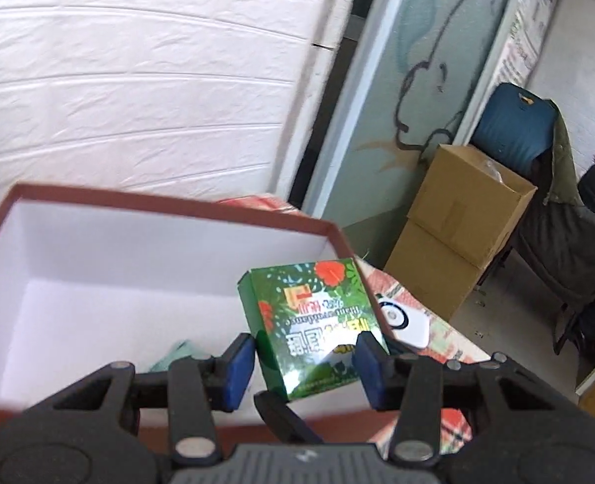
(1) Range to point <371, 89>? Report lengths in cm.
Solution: approximately 71.3 cm
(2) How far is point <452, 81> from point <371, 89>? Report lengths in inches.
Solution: approximately 19.2 in
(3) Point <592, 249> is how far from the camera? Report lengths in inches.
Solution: approximately 44.2 in
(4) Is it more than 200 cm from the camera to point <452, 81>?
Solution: no
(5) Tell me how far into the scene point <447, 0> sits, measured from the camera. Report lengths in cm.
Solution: approximately 72.4 cm
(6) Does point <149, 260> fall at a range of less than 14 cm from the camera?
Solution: no
